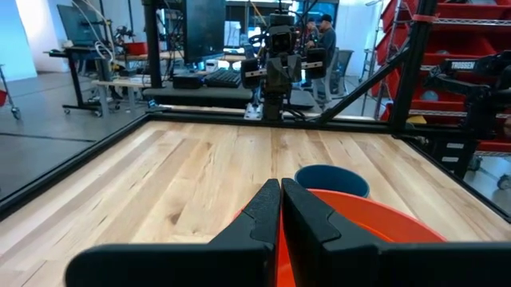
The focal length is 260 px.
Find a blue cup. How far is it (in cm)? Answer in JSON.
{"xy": [318, 176], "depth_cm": 31.5}
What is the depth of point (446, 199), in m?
0.441
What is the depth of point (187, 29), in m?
0.995
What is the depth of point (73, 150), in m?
2.735
